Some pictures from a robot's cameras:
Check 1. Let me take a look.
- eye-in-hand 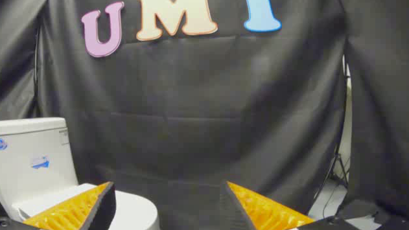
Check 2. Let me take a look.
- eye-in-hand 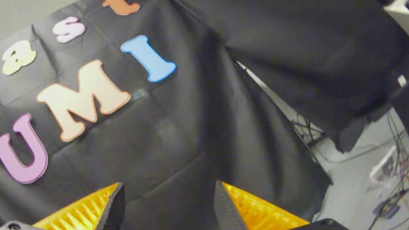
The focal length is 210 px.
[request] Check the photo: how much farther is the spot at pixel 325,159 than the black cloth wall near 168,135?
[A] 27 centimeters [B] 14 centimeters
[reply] A
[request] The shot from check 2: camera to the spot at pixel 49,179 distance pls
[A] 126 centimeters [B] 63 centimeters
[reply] B
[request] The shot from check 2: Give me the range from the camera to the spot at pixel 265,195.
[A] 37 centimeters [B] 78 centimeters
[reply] B
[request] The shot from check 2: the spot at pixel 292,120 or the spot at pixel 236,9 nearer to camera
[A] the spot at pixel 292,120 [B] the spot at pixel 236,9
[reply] B
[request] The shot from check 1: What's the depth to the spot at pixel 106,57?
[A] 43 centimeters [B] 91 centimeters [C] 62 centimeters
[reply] B
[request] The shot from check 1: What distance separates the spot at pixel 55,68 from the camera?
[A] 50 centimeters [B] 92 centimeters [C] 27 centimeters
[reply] B
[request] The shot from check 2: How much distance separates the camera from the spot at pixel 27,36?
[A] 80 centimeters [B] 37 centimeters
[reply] A
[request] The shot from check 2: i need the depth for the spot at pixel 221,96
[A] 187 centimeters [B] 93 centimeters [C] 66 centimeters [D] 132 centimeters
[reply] B
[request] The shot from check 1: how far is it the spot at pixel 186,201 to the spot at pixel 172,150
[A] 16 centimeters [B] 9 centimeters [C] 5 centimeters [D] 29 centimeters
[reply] D
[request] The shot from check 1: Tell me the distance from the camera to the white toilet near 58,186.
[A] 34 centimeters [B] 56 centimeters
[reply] B
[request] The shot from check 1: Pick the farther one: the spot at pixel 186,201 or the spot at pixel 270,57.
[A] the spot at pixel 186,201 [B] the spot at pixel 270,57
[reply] A
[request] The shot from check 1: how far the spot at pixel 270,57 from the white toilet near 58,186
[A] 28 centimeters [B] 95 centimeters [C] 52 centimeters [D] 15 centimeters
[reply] B
